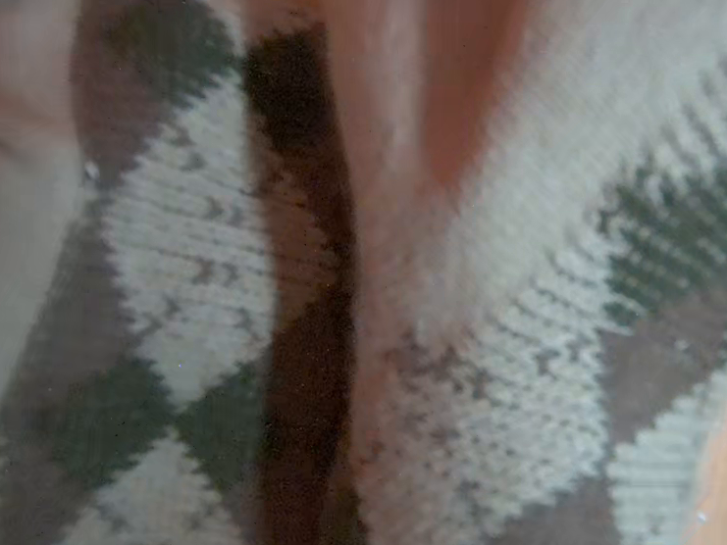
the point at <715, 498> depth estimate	11.5 cm
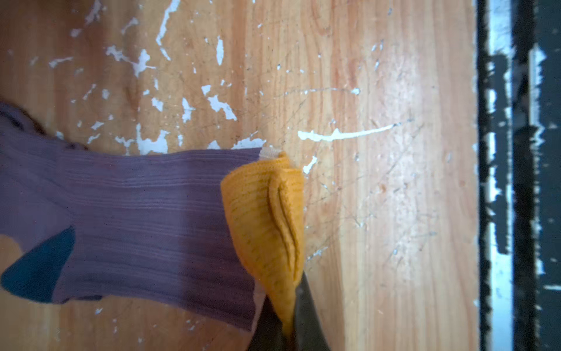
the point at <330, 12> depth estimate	11.0 cm
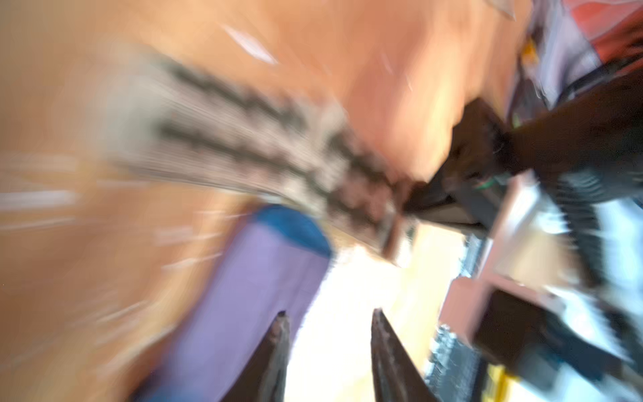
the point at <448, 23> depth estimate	29.6 cm
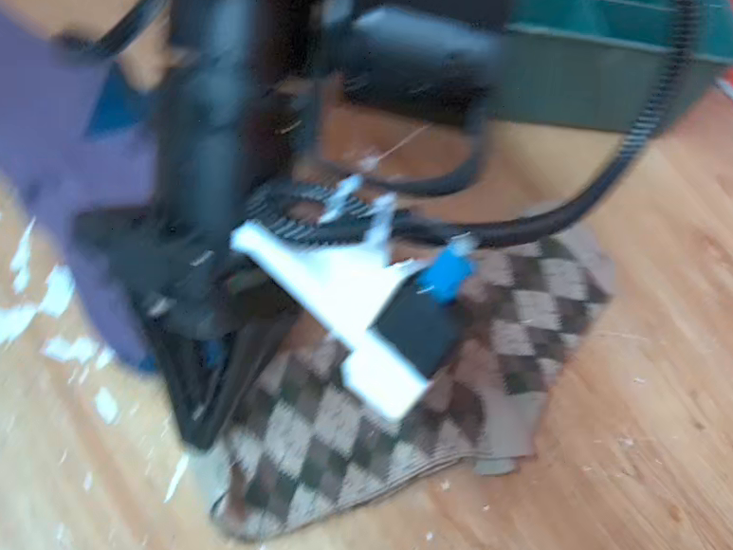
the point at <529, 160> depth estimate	46.3 cm
